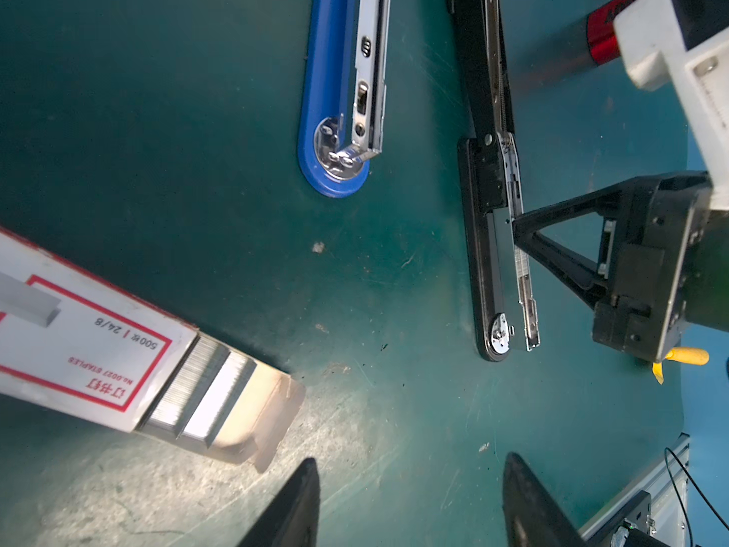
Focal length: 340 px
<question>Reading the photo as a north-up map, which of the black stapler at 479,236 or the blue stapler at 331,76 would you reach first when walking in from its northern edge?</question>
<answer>the blue stapler</answer>
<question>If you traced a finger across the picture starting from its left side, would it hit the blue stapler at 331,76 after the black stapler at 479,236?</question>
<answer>no</answer>
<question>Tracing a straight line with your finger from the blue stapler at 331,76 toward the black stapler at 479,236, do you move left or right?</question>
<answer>right</answer>
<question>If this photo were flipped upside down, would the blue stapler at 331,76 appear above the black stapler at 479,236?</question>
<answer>no</answer>
